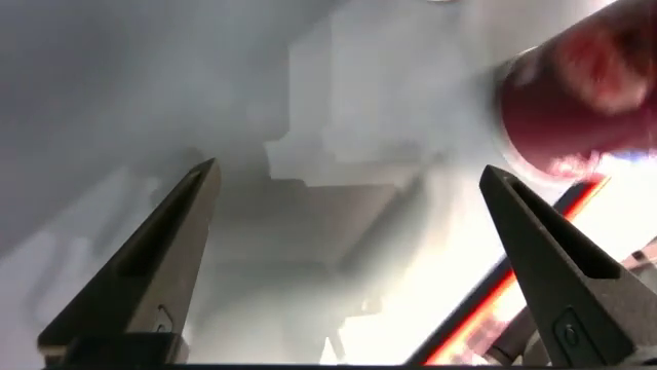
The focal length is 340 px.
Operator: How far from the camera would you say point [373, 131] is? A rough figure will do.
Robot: roughly 15 centimetres
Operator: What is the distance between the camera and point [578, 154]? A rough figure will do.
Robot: roughly 13 centimetres
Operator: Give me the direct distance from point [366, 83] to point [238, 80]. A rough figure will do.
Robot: roughly 6 centimetres
